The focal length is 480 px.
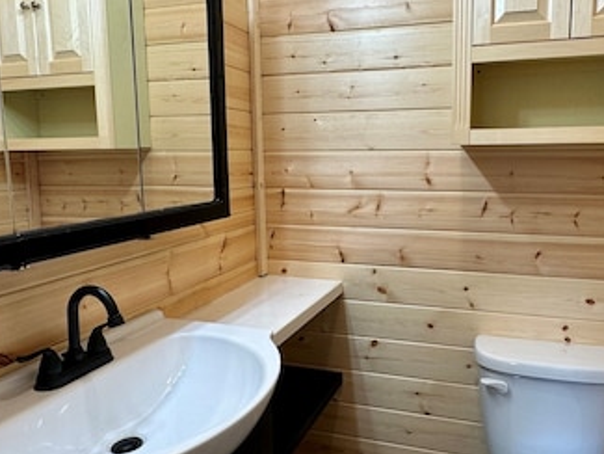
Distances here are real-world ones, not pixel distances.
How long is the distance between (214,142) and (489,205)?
35.6 inches

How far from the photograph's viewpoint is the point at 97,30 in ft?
3.82

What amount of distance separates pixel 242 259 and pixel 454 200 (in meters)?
0.79

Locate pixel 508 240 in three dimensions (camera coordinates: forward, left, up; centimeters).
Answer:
(151, -68, -5)

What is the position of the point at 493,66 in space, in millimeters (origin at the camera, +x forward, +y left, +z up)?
(1439, -605, 504)

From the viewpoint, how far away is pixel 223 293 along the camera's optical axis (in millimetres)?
1701

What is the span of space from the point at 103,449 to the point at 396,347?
1023 mm

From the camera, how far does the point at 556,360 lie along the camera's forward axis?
1351 millimetres

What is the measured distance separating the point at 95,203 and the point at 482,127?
1.11 m

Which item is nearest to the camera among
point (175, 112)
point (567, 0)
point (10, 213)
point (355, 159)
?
point (10, 213)

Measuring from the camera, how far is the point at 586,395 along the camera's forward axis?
130 cm

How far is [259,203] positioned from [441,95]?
774 millimetres

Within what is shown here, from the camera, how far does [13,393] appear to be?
99 centimetres

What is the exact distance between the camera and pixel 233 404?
3.47 feet

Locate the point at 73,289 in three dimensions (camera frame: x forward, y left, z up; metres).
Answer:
(1.15, 0.50, -0.14)

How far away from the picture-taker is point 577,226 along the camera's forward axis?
1.42m

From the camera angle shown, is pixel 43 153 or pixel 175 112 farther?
pixel 175 112

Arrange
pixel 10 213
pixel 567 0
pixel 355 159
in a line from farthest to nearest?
pixel 355 159 → pixel 567 0 → pixel 10 213

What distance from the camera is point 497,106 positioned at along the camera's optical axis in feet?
4.78

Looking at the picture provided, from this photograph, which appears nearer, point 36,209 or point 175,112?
point 36,209

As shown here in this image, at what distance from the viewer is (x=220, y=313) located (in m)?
1.49

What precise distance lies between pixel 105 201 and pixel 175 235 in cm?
33

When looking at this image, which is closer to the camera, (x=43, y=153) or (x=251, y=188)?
(x=43, y=153)
